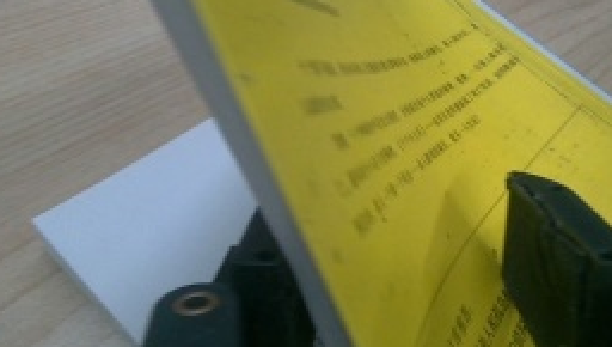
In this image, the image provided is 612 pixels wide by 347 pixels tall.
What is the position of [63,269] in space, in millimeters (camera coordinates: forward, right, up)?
(124, -56, -22)

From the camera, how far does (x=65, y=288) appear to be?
0.401 feet

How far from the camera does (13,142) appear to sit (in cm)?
14.0

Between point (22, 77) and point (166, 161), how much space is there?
4.8cm

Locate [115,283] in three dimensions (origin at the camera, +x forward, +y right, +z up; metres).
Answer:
(0.120, -0.042, -0.025)

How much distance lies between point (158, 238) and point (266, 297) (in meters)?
0.063

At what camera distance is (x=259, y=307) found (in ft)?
0.236

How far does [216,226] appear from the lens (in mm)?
131

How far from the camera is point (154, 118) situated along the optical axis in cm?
14.9

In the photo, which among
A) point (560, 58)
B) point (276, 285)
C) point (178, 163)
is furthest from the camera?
point (560, 58)

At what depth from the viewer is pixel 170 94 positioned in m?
0.153

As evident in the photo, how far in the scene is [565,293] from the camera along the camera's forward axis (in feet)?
0.232

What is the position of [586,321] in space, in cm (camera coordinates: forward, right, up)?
(6.7, 3.8, -2.0)

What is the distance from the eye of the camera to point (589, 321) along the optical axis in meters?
0.067

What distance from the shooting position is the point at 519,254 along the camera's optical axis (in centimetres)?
8.7

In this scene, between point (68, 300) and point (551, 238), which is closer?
point (551, 238)

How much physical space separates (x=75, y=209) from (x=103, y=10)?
7.1 cm

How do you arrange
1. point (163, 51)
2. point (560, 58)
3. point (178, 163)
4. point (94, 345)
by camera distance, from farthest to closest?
point (560, 58) > point (163, 51) > point (178, 163) > point (94, 345)

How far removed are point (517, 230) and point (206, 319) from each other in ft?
0.181

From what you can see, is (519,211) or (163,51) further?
(163,51)

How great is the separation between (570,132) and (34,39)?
0.162 metres

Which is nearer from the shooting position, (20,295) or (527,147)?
(20,295)
